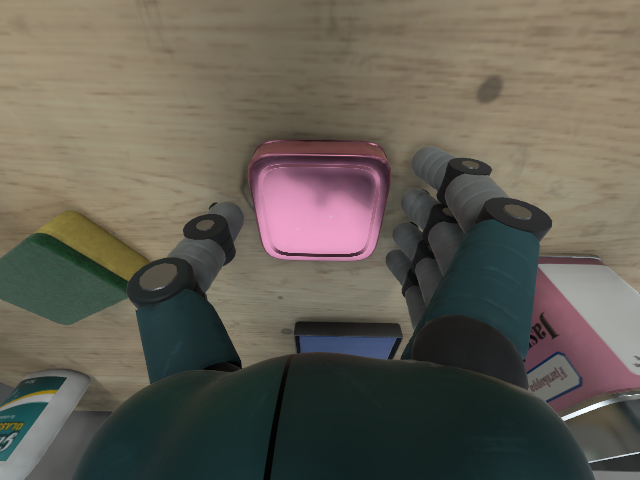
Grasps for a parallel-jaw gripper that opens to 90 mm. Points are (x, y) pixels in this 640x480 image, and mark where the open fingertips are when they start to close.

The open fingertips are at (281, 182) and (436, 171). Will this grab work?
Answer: No

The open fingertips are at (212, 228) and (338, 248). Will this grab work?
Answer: No

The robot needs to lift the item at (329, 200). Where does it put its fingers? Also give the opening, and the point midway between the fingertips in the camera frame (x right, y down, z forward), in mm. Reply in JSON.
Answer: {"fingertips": [[247, 202], [390, 204]], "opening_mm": 90, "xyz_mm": [-1, -23, 153]}

